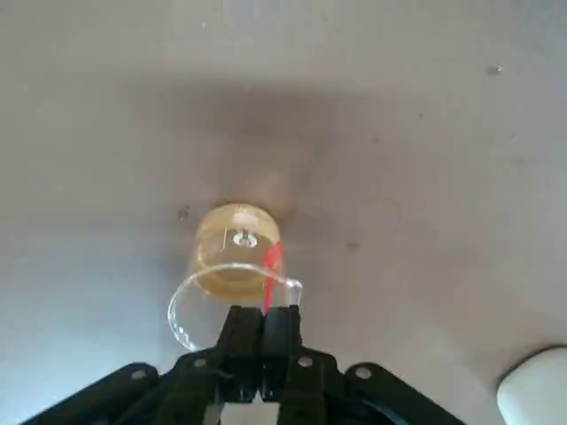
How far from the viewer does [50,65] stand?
223 mm

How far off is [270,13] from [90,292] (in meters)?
0.27

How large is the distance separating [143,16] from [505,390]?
50.9 centimetres

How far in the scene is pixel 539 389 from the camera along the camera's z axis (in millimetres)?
363

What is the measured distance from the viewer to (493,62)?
24.3cm

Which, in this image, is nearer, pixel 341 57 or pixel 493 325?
pixel 341 57

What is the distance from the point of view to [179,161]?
258 millimetres

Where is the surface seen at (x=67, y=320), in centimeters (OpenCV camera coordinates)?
(-20.5, 9.8, 31.9)

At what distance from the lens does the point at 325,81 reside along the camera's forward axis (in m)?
0.24

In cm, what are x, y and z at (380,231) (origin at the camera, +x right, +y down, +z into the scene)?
(8.2, 1.3, 29.9)

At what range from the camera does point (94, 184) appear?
262 millimetres

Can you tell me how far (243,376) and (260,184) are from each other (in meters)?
0.18

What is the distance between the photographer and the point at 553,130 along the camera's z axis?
269 millimetres

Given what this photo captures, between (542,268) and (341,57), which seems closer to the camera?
(341,57)

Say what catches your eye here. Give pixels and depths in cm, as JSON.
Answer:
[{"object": "solution", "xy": [232, 251], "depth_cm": 21.2}]

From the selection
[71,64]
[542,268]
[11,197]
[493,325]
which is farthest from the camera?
[493,325]

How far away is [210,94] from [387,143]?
0.449 ft

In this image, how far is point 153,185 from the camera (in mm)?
266
